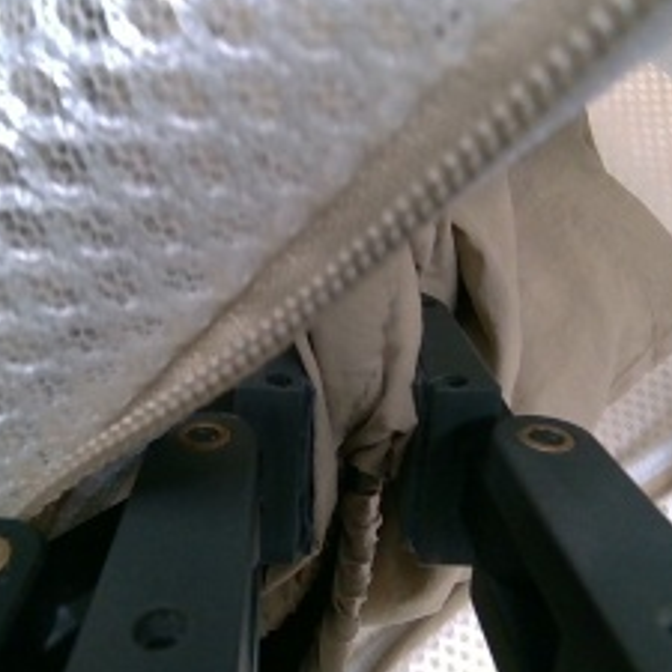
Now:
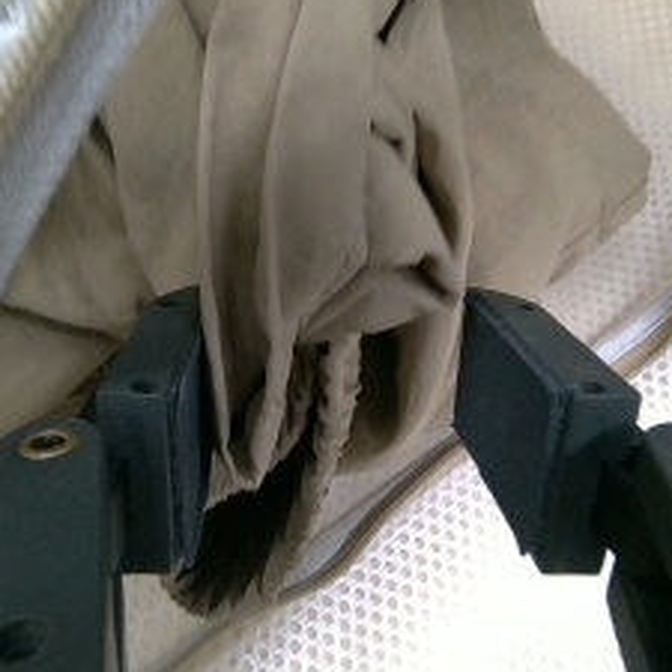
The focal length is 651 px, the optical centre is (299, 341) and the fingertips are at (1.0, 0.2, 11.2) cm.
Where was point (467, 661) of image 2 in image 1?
out of view
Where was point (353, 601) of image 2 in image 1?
out of view
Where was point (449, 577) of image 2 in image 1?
out of view
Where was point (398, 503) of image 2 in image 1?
[412, 644]
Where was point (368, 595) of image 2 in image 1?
out of view
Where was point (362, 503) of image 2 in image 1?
[382, 647]
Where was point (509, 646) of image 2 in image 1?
out of view
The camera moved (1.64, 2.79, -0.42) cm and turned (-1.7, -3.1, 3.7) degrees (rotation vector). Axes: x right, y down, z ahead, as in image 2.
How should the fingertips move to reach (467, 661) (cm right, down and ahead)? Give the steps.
Same point in image 1: out of view, so can't triangulate
Depth by eye ≈ 15.7 cm
Right of the camera = (x − centre x) × depth ÷ focal length = (467 − 299) × 15.7 ÷ 651 = 4.1 cm
Down from the camera = (y − centre y) × depth ÷ focal length = (661 − 341) × 15.7 ÷ 651 = 7.7 cm
Offset = (right, down, depth) − fingertips = (4.1, 7.7, 15.7) − (1.0, 0.2, 11.2) = (3.1, 7.5, 4.5) cm
Between the fingers? no
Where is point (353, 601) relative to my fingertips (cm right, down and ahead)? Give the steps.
Same point in image 1: out of view, so can't triangulate
Depth by eye ≈ 15.9 cm
Right of the camera = (x − centre x) × depth ÷ focal length = (353 − 299) × 15.9 ÷ 651 = 1.3 cm
Down from the camera = (y − centre y) × depth ÷ focal length = (601 − 341) × 15.9 ÷ 651 = 6.4 cm
Offset = (right, down, depth) − fingertips = (1.3, 6.4, 15.9) − (1.0, 0.2, 11.2) = (0.3, 6.2, 4.7) cm
Between the fingers? no
